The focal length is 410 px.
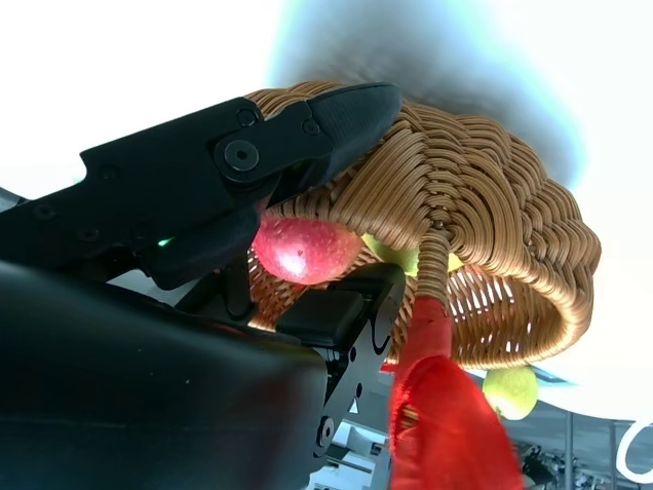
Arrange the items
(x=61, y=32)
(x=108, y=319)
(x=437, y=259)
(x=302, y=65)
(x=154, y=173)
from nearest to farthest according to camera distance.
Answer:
(x=108, y=319) → (x=154, y=173) → (x=437, y=259) → (x=302, y=65) → (x=61, y=32)

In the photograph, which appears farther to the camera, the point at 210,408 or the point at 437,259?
the point at 437,259

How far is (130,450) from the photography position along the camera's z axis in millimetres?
53

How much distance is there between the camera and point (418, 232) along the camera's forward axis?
129 mm

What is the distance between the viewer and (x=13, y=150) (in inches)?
14.95

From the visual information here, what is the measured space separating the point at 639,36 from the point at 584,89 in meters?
0.023

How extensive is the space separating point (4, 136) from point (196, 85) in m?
0.256

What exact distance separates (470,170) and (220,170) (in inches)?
3.43

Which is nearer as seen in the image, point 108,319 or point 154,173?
point 108,319

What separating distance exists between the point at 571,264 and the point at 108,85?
26.9cm

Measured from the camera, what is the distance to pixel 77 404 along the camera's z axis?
49mm

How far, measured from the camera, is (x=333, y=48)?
0.175 meters

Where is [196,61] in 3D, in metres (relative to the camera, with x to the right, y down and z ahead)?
(-0.067, -0.094, 0.207)

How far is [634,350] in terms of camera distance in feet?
1.038

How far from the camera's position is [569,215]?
0.514ft

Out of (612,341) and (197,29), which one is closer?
(197,29)

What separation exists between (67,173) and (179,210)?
383 millimetres

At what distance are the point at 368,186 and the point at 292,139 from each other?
40 mm

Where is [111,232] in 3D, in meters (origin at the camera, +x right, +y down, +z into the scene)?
(-0.037, -0.002, 0.070)

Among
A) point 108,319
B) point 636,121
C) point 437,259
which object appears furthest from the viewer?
point 636,121

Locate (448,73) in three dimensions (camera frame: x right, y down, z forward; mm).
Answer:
(50, -71, 167)

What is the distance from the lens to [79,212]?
6.9 centimetres

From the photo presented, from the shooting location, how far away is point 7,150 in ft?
1.261
